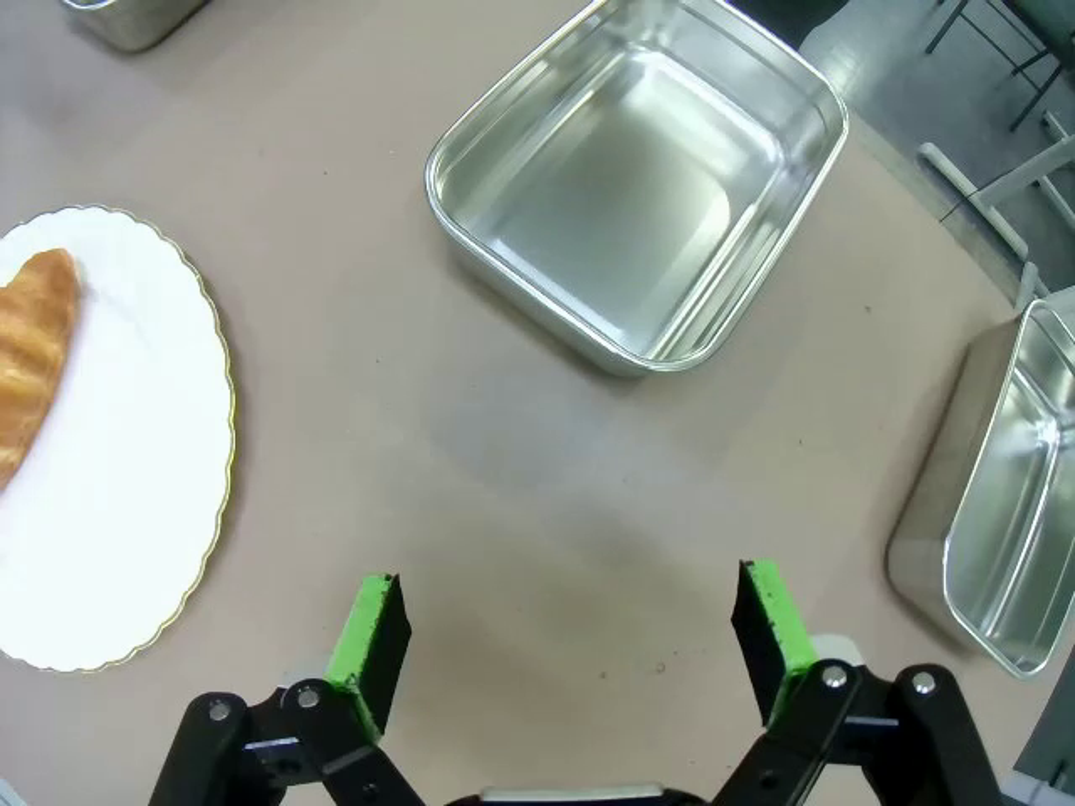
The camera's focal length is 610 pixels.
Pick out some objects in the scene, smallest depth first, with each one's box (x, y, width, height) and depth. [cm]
brown bread roll: [0, 249, 79, 241], 20.7 cm
white plate: [0, 207, 233, 463], 22.1 cm
rectangular metal tray: [425, 0, 423, 374], 27.9 cm
rectangular metal tray: [887, 301, 188, 376], 28.5 cm

